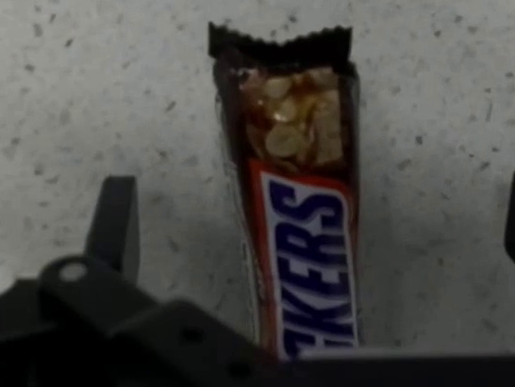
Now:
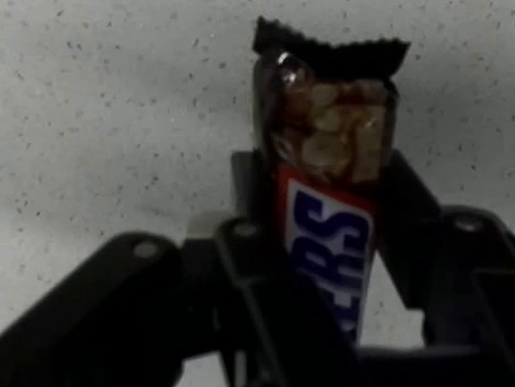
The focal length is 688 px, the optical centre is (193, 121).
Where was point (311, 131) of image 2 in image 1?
moved
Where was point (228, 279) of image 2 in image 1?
on the gripper
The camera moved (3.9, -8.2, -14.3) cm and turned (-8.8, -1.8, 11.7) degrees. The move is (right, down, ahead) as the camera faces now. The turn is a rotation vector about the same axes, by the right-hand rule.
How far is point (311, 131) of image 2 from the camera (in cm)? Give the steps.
Match in image 1: it moved, so can't triangulate
Estimated depth ≈ 14.6 cm
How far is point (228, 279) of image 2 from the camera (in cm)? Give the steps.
Match in image 1: it moves with the camera, so can't triangulate
Estimated depth ≈ 11.1 cm
